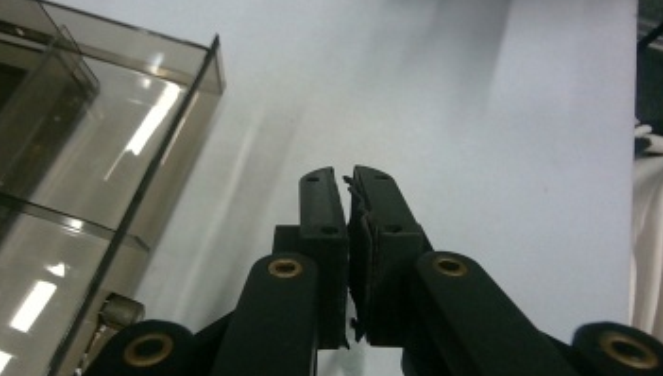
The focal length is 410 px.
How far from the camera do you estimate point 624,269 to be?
0.598 feet

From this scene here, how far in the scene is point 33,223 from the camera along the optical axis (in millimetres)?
177

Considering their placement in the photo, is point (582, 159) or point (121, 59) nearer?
point (121, 59)

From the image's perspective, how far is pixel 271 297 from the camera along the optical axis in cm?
6.4

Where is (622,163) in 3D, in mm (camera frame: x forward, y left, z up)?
(205, -139, 12)

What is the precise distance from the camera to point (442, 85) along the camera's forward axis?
0.220 metres

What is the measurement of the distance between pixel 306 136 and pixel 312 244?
0.131 meters

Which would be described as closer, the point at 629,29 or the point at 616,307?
the point at 616,307

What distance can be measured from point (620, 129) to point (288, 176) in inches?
6.60

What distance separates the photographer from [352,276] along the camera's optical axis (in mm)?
89

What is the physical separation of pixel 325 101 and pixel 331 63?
1.00 inches

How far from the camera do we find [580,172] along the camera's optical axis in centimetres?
20.1

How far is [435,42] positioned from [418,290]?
0.193m

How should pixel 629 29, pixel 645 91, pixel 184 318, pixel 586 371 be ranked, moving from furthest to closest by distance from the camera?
pixel 645 91
pixel 629 29
pixel 184 318
pixel 586 371

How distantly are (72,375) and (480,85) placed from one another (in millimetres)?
215

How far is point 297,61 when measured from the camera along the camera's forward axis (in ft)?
0.732

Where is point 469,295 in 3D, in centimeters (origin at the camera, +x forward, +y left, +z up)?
(6.6, -2.2, -1.7)

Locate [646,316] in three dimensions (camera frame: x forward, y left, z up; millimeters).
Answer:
(186, -136, -56)

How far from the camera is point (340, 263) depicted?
0.079 meters

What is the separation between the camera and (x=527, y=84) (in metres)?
0.222

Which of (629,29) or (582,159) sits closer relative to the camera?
(582,159)

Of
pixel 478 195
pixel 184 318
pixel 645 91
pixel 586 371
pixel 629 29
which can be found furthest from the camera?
pixel 645 91

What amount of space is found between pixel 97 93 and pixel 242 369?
20.6 centimetres
